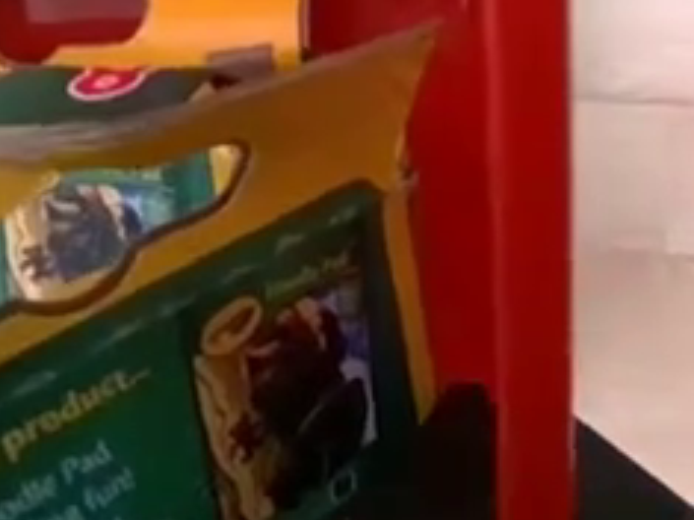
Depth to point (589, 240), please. The camera is 0.310 meters from point (589, 240).
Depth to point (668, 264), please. The camera is 0.304 meters from point (668, 264).
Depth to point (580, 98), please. The camera is 0.309 meters from point (580, 98).
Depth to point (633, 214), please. The camera is 0.306 meters from point (633, 214).
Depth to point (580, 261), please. The camera is 0.310 meters from point (580, 261).
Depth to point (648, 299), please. The camera is 0.306 meters from point (648, 299).
